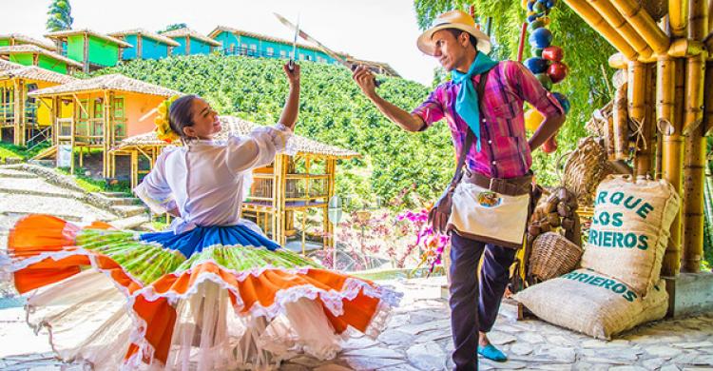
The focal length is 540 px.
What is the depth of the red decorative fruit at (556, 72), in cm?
310.4
